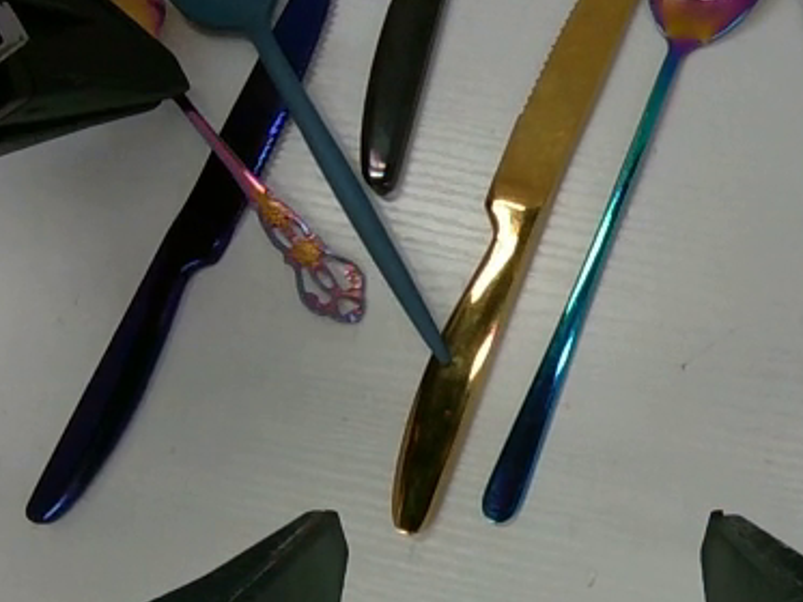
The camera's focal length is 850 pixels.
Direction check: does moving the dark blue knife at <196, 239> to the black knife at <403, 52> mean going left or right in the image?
Right.
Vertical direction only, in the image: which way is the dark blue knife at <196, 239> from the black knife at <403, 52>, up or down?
Down.
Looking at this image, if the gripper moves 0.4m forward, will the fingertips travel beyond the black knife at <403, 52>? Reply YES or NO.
YES.
